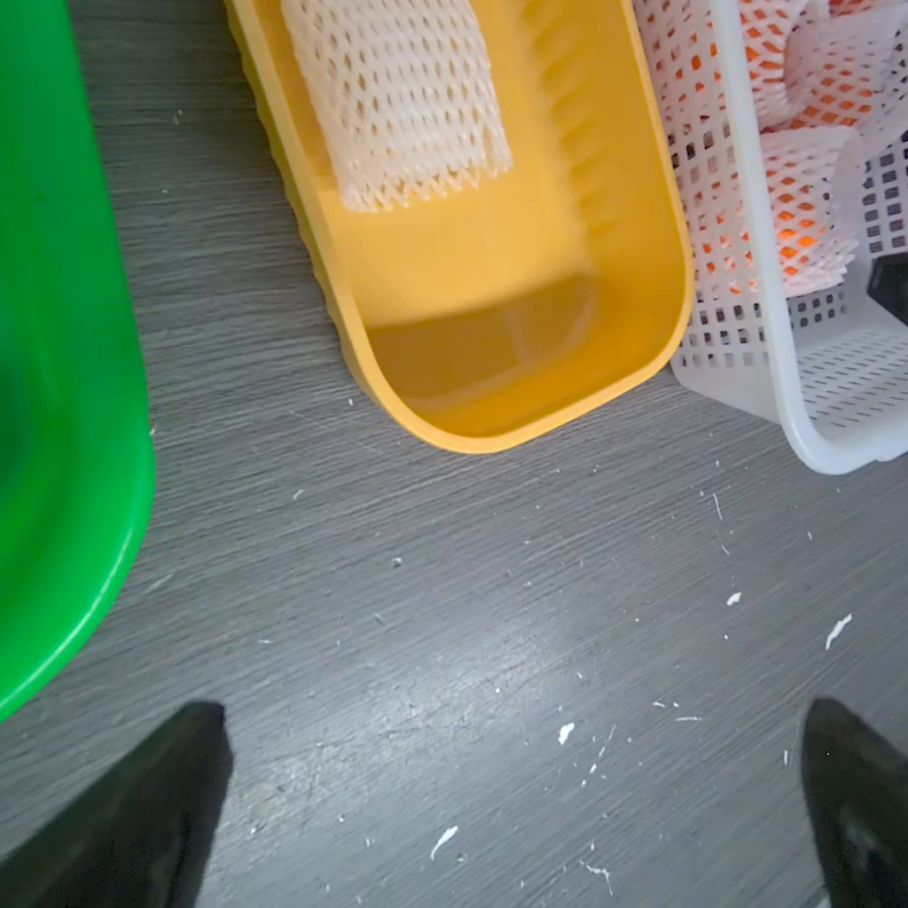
the yellow tub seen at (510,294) approach depth from fingertips ... 22 centimetres
